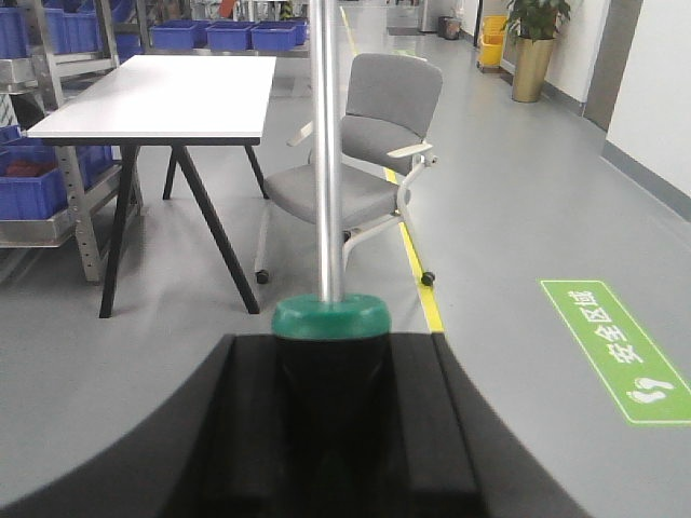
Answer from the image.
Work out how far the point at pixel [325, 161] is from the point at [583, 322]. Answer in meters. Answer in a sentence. It comes to 2.04 meters.
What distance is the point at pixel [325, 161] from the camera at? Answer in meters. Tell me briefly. 0.14 meters.
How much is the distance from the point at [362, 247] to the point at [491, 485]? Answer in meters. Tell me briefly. Approximately 2.31 meters.
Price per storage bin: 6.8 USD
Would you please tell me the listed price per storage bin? The listed price is 6.8 USD per storage bin.
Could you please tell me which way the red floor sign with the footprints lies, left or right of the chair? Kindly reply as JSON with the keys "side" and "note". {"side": "right", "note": "The floor sign with the footprints is green, not red."}
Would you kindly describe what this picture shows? A metal rod with a green collar and a blurry black base stands in the foreground of an indoor workspace with a white-topped table, a grey chair, shelves of blue bins and a grey floor with markings.
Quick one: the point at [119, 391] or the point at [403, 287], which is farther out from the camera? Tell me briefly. Probably the point at [403, 287].
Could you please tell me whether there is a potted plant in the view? Yes, there is.
